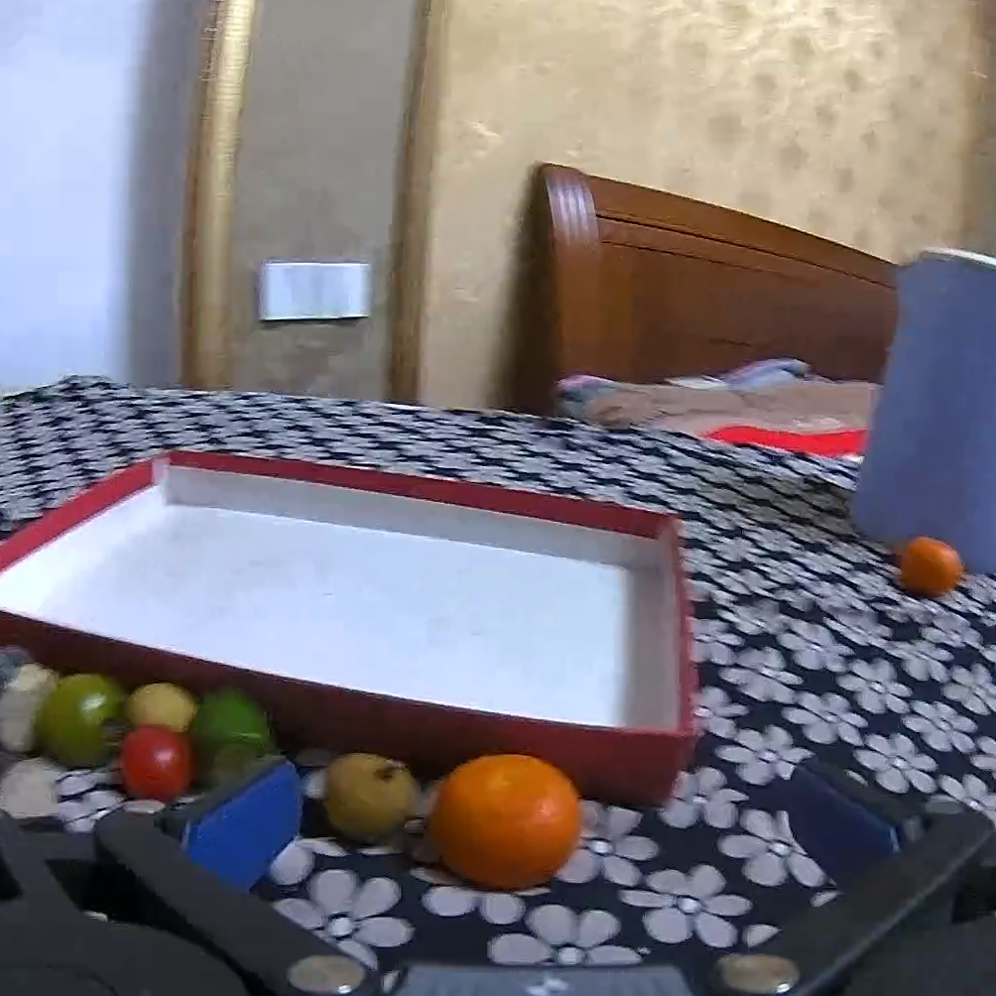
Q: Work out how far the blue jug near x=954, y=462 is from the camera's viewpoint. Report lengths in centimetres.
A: 47.4 centimetres
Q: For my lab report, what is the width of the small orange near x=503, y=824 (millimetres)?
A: 42 millimetres
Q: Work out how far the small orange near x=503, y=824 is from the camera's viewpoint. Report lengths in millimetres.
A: 200 millimetres
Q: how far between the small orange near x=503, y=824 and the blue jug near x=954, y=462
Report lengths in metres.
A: 0.442 metres
